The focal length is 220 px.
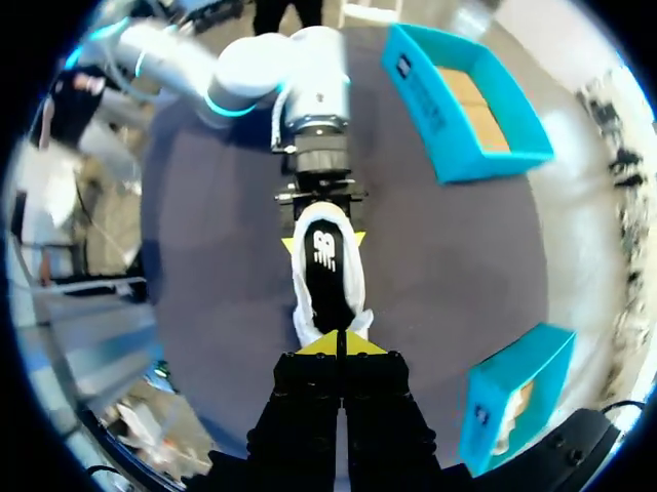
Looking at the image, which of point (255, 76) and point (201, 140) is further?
point (201, 140)

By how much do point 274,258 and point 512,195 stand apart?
557mm

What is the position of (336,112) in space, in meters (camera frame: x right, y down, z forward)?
(-0.009, -0.186, 0.245)

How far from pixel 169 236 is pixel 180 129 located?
0.26m

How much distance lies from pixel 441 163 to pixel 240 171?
1.227 feet

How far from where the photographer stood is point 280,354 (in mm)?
340

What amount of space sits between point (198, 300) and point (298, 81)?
401 mm

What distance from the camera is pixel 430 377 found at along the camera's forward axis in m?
0.36

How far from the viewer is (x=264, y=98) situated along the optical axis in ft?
1.18

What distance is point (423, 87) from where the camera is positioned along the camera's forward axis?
29.8 cm

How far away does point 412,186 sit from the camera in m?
0.38

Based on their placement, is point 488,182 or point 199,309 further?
point 488,182

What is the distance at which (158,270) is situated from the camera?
0.32 m

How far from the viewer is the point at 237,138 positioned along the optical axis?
0.35 meters

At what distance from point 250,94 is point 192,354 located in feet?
1.53

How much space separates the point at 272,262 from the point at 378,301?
0.625ft

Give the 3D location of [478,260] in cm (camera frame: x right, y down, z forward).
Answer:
(27.9, 1.8, 38.1)

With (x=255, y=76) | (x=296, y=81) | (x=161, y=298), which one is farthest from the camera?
(x=161, y=298)

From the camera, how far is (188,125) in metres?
0.34

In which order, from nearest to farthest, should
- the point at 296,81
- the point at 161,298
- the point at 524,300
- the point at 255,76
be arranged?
the point at 255,76
the point at 296,81
the point at 161,298
the point at 524,300

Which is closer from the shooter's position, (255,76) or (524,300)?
(255,76)

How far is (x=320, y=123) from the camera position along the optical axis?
25.3 cm

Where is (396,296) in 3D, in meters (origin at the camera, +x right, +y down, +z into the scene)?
(0.094, 0.078, 0.363)
